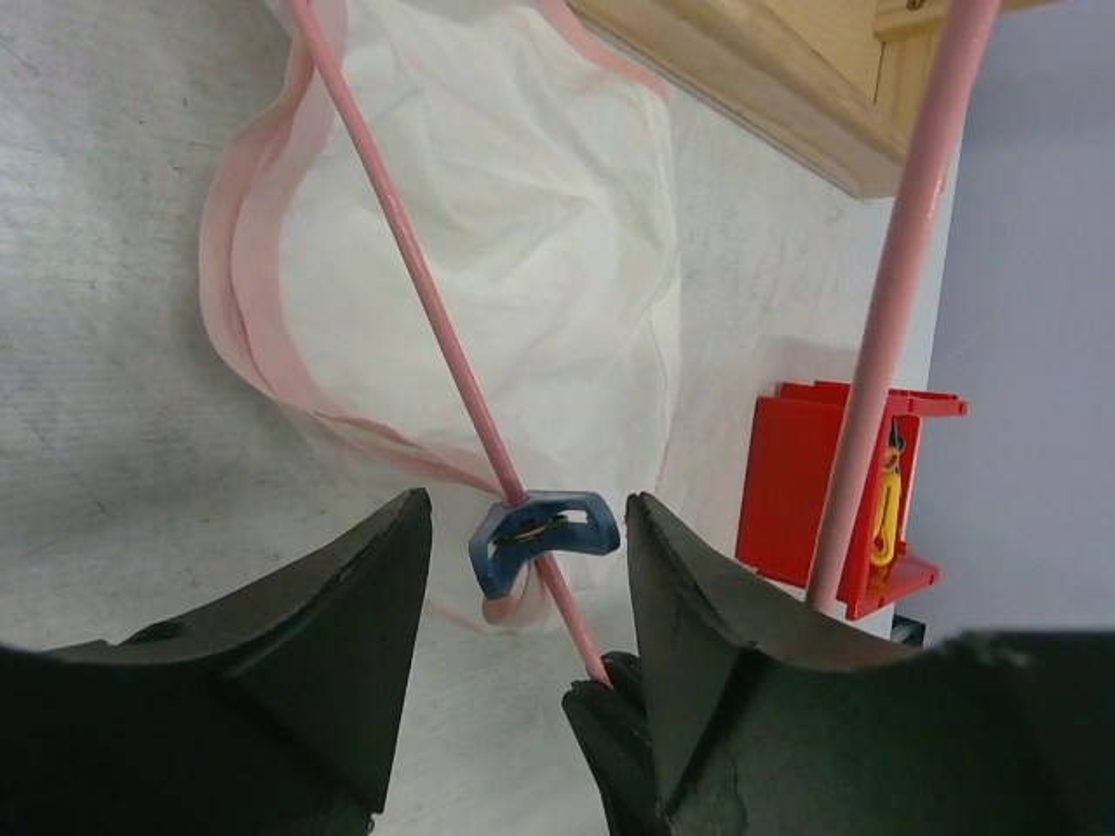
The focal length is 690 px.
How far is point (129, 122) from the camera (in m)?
0.170
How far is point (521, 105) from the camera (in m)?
0.253
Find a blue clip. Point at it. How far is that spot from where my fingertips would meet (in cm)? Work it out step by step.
Where the fingertips would meet: at (530, 504), depth ≈ 14.9 cm
Blue clip: at (513, 535), depth ≈ 14.9 cm
Forward = object depth - fingertip depth = 14.9 - 14.9 = 0.0 cm
Right of the fingertips ≈ -0.4 cm
Down from the fingertips ≈ 0.7 cm
Total distance = sqrt(forward^2 + right^2 + down^2) = sqrt(0.0^2 + (-0.4)^2 + 0.7^2) = 0.8 cm
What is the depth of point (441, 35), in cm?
22.6
